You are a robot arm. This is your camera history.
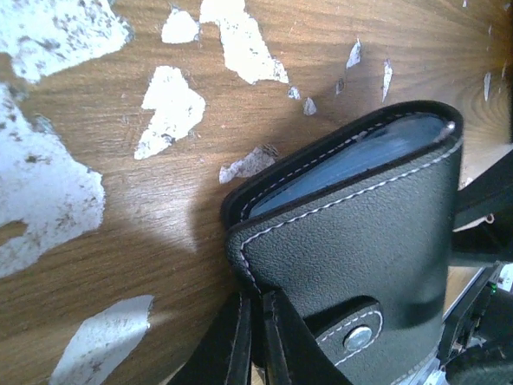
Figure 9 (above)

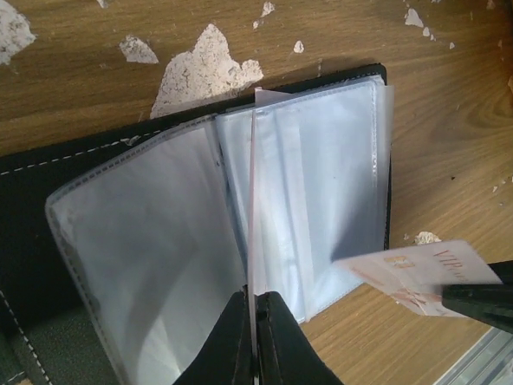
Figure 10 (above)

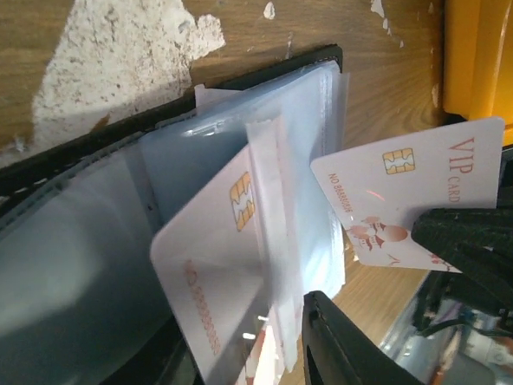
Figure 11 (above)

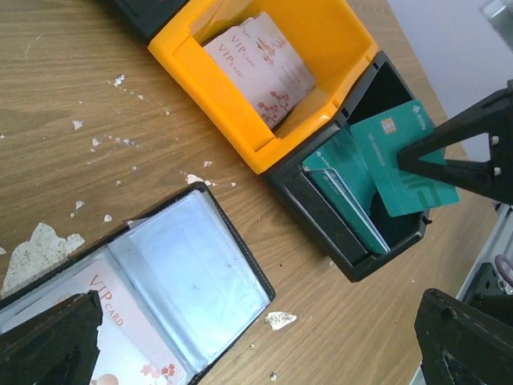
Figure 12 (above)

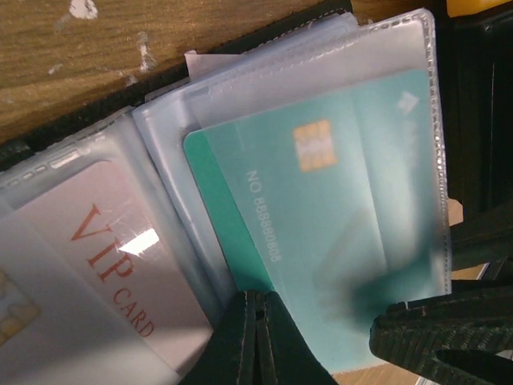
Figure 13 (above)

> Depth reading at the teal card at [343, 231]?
88 millimeters
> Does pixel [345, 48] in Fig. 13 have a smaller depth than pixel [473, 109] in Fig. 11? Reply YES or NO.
YES
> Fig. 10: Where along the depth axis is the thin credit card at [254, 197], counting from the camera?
120 millimeters
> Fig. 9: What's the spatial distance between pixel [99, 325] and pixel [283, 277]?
42 millimeters
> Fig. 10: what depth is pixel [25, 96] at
86 millimeters
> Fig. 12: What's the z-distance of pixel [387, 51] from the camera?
527 millimeters
